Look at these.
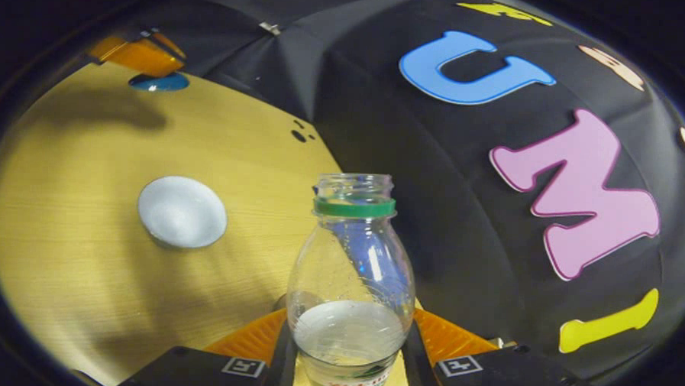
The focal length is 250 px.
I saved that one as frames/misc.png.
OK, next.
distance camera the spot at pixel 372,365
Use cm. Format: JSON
{"result_cm": 8.7}
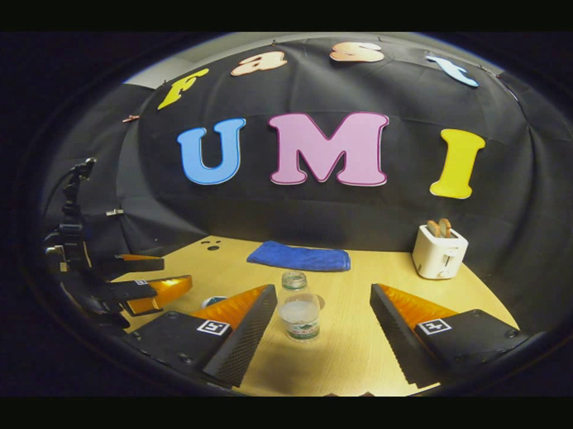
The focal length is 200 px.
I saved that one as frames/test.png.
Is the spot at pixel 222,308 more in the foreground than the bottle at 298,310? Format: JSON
{"result": true}
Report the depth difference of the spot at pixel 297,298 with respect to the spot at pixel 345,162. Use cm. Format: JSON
{"result_cm": -34.5}
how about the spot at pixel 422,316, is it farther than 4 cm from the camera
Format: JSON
{"result": true}
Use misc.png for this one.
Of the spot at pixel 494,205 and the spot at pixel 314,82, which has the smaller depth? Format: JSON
{"result": "spot at pixel 494,205"}
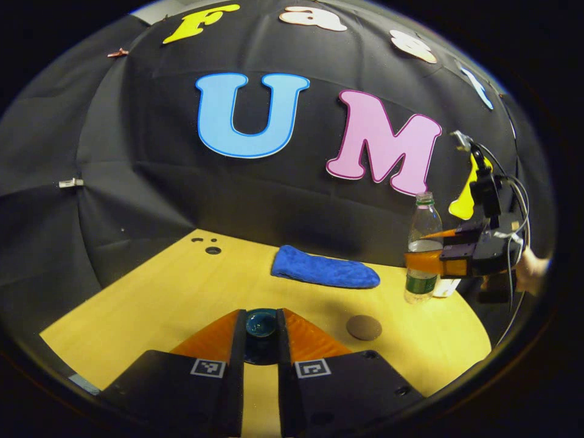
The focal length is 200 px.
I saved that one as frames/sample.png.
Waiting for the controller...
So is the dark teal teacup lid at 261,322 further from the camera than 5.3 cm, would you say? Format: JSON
{"result": true}
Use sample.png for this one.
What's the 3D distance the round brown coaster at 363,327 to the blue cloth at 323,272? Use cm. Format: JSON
{"result_cm": 24.9}
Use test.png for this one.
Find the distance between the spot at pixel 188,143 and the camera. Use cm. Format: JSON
{"result_cm": 73.8}
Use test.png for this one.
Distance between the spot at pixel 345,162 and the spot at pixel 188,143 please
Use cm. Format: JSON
{"result_cm": 66.0}
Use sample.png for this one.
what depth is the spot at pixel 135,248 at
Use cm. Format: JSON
{"result_cm": 58.4}
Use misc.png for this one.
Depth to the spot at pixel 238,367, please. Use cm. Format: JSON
{"result_cm": 6.1}
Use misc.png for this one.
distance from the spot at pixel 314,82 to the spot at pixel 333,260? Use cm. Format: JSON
{"result_cm": 83.5}
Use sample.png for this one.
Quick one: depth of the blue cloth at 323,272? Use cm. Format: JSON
{"result_cm": 58.7}
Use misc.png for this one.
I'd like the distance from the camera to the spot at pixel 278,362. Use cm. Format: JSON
{"result_cm": 7.3}
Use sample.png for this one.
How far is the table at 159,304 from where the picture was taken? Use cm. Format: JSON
{"result_cm": 30.9}
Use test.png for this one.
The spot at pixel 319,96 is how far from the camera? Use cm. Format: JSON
{"result_cm": 55.6}
